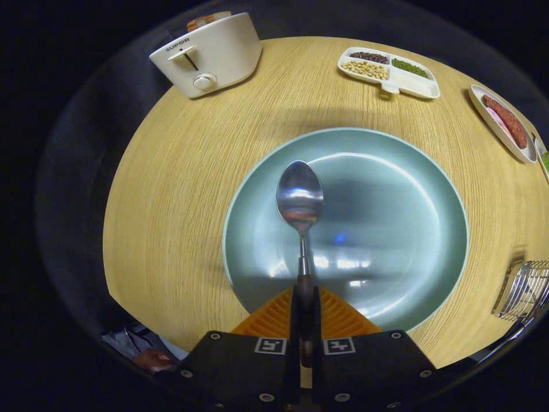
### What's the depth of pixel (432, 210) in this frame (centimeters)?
12.5 cm

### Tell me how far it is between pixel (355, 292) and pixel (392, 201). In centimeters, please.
10.2 cm

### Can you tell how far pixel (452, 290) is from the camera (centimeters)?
8.6 cm

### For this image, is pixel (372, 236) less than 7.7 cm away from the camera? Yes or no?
no

